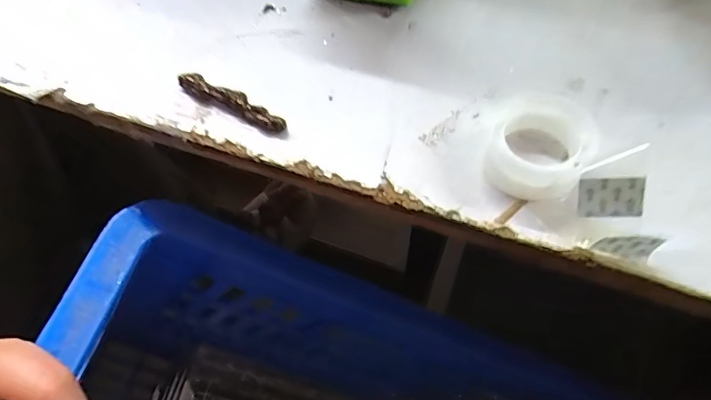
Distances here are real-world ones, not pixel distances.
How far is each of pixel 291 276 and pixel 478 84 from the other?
0.138 meters

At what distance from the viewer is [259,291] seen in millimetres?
268

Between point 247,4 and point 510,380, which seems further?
point 510,380

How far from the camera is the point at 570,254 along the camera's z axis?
146 mm

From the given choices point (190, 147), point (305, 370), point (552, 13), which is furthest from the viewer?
point (305, 370)

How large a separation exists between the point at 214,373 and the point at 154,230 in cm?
25.7

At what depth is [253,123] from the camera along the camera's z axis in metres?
0.181

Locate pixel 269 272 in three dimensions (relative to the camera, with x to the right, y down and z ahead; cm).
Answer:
(-4.7, 3.9, 24.3)

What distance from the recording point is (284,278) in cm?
24.6

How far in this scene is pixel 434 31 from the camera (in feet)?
0.685

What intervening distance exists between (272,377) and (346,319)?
0.181 m

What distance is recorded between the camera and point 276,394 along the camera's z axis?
1.403 feet

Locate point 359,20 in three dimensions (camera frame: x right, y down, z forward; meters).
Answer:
(0.002, -0.085, 0.213)

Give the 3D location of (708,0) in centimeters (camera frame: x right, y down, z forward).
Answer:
(15.3, -8.6, 19.5)

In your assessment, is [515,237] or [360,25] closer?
[515,237]

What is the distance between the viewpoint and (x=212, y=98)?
0.186m

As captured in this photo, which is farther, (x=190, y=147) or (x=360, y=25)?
(x=360, y=25)

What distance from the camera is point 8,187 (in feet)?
1.113

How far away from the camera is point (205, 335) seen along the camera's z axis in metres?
0.391

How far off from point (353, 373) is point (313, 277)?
0.174 metres

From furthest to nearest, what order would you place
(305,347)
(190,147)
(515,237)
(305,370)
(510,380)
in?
(305,370) → (305,347) → (510,380) → (190,147) → (515,237)

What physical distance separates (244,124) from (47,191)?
0.259m

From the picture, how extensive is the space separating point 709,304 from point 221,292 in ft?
0.776
